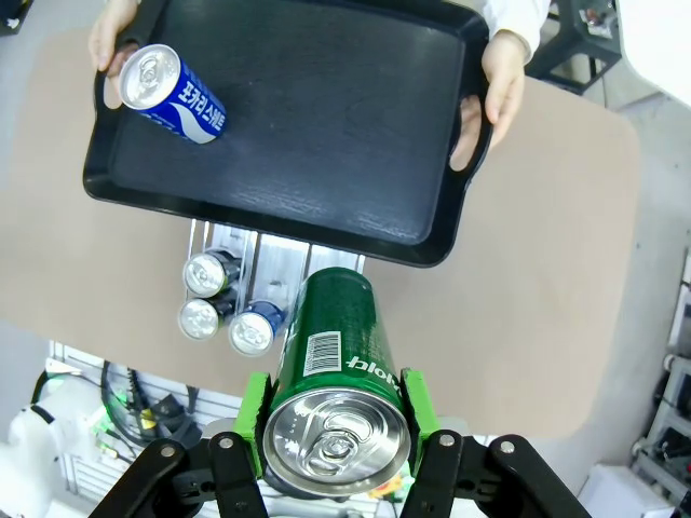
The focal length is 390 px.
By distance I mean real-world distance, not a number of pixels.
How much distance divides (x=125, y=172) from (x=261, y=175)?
0.16 metres

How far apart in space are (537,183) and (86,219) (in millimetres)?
738

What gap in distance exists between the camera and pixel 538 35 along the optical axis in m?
0.33

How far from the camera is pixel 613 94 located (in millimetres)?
1427

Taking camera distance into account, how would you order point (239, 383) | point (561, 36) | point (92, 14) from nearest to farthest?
point (239, 383), point (561, 36), point (92, 14)

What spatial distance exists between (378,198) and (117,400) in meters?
0.73

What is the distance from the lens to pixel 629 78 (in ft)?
4.65

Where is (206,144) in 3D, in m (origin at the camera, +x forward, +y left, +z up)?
(0.375, 0.145, 0.130)

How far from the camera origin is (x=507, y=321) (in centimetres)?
57.9

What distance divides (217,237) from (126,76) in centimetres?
33.5

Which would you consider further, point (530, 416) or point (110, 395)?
point (110, 395)

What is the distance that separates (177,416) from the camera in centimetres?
72.7

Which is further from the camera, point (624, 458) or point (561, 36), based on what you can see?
point (624, 458)

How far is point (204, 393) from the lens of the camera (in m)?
0.73

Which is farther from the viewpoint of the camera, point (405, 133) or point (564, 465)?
point (564, 465)

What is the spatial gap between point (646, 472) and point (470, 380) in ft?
6.18

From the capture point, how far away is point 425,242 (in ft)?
1.29

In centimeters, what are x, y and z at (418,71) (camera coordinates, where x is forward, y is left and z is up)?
(37.5, -7.6, 20.9)

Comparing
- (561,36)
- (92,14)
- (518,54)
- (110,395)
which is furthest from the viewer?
(92,14)

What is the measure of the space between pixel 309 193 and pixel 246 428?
0.30 m

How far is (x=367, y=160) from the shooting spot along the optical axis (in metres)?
0.38

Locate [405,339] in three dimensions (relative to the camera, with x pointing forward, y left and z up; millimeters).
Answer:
(579, -88, -105)

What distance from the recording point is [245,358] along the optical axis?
581 millimetres
